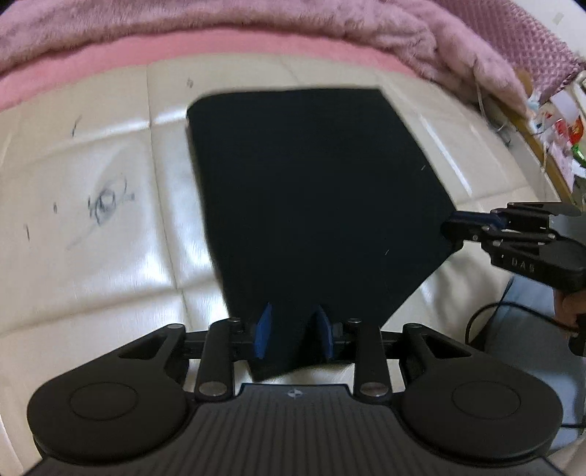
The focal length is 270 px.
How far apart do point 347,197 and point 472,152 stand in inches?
14.40

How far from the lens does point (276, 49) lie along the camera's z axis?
0.366 m

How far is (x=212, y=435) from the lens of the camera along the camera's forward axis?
46 millimetres

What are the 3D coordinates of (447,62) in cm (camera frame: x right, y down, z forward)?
(36.6, -43.4, 46.4)

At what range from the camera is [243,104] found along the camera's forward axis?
0.756ft

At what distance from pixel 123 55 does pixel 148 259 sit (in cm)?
33.3

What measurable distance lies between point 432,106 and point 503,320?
40.5 cm

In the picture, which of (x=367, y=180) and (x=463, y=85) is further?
(x=463, y=85)

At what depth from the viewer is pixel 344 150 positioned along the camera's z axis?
0.792ft

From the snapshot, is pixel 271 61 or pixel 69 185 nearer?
pixel 69 185

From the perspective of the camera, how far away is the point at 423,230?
23.5cm

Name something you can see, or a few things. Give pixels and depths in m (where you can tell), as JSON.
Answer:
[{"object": "pants", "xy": [311, 204]}, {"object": "cream mattress", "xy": [109, 256], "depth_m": 0.174}]

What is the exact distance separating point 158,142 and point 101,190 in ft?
0.241

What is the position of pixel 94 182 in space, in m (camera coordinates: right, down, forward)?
(-0.177, -0.055, 0.192)

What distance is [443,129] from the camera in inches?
15.80

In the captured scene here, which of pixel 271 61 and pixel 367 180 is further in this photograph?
pixel 271 61

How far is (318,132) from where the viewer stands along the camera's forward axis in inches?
9.51

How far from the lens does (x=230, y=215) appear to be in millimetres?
199
